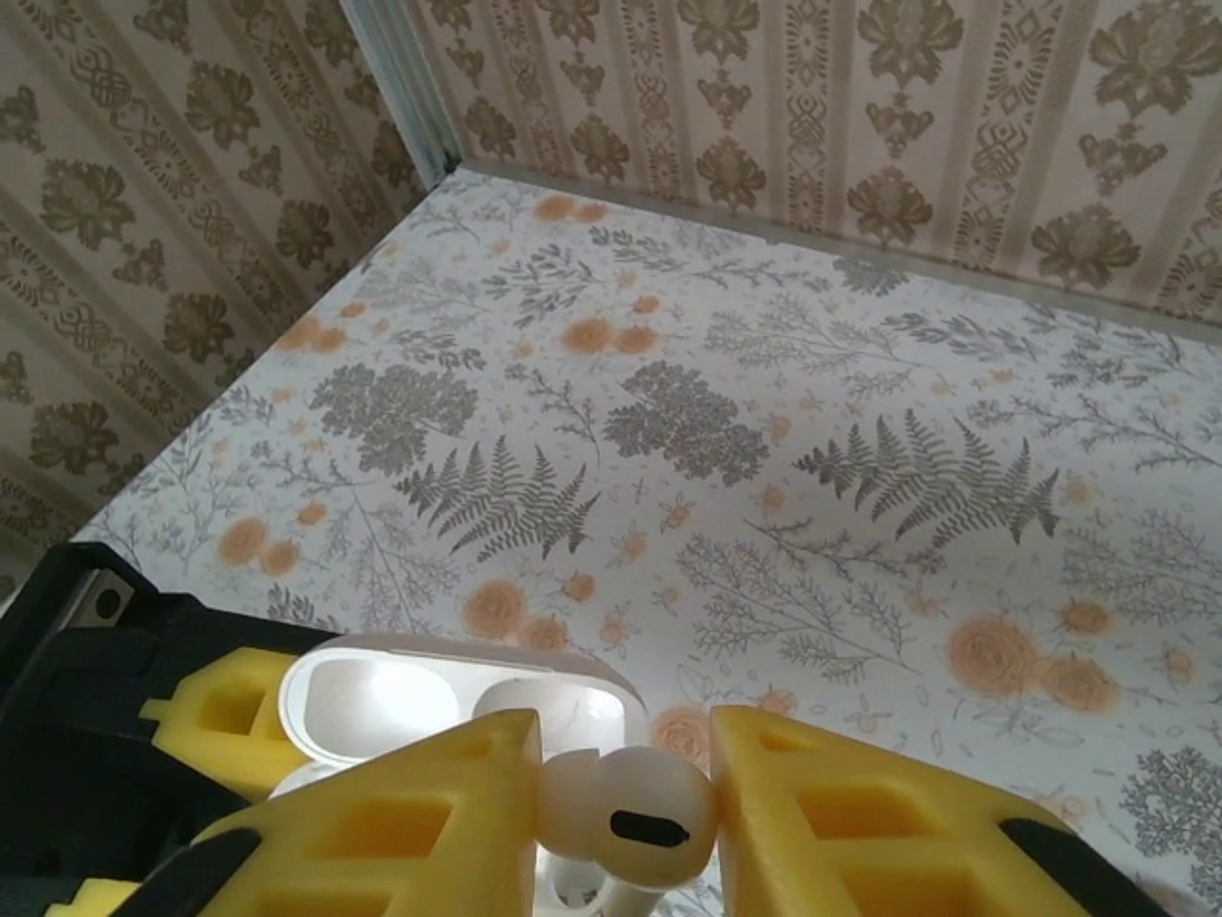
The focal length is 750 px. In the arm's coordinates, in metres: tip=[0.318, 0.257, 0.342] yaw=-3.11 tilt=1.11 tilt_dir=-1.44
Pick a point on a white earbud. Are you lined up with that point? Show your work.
White earbud: pixel (621, 812)
Where the gripper would land if lowered straight down: (626, 742)
Offset right in the image ≈ 0.001 m
Offset up in the image ≈ -0.010 m
Image right, in the arm's axes = (cos(yaw), sin(yaw)) = (cos(-3.11), sin(-3.11)) = (-1.000, -0.032)
Image up, in the arm's axes = (-sin(yaw), cos(yaw)) = (0.032, -1.000)
Move = offset right × image right + offset up × image up = 0.001 × (-1.000, -0.032) + (-0.010) × (0.032, -1.000) = (-0.001, 0.010) m
Goal = tip + move = (0.318, 0.257) + (-0.001, 0.010) = (0.317, 0.267) m
Length of the move = √((-0.001)² + 0.010²) = 0.010 m
Lined up (within 0.02 m)? 0.010 < 0.02, so yes
